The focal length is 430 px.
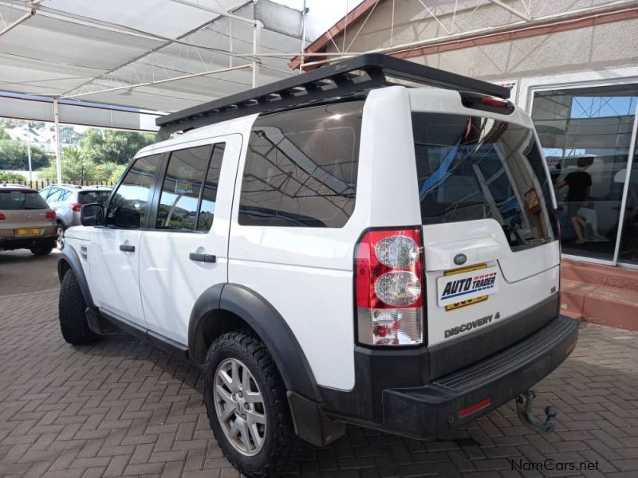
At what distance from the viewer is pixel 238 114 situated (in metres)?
2.77

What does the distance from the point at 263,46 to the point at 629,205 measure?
32.7ft

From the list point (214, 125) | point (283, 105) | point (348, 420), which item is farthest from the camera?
point (214, 125)

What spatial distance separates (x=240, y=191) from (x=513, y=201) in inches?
58.7

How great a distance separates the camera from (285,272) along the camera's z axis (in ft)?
6.79

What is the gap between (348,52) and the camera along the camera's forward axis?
823cm

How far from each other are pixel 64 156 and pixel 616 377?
58240 mm

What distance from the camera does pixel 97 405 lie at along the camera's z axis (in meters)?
3.25

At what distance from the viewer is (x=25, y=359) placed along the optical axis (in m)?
4.12

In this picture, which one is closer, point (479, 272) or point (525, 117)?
point (479, 272)

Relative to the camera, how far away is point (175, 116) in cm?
338

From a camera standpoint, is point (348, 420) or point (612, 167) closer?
point (348, 420)

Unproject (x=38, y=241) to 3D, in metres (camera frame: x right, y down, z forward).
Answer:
(-5.86, 0.06, 9.09)

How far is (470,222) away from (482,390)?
0.75m

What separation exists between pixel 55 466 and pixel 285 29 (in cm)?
1043

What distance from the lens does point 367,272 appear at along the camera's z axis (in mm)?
1776

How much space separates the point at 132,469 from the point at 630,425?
3197 mm

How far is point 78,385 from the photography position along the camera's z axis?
3.58 m

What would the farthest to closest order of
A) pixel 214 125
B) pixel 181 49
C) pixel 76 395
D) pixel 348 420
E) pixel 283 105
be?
pixel 181 49, pixel 76 395, pixel 214 125, pixel 283 105, pixel 348 420

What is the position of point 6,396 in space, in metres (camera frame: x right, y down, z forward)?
(-2.46, 1.24, 3.42)

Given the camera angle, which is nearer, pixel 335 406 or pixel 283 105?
pixel 335 406

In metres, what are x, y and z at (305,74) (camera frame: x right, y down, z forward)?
(-0.07, -0.82, 2.15)

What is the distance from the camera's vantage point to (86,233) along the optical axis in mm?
3881
